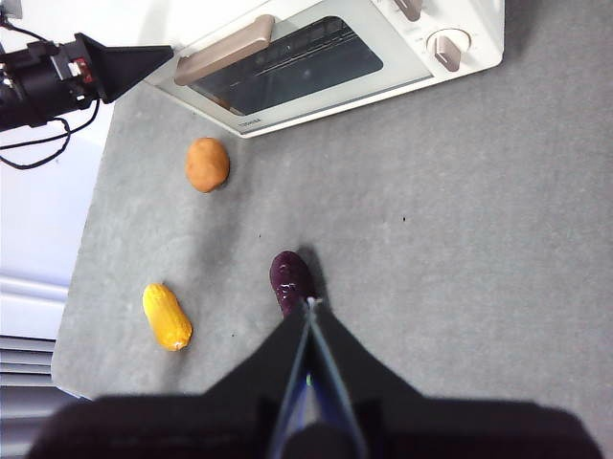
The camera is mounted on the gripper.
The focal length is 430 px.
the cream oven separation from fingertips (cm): 36.6
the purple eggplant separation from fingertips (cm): 35.5
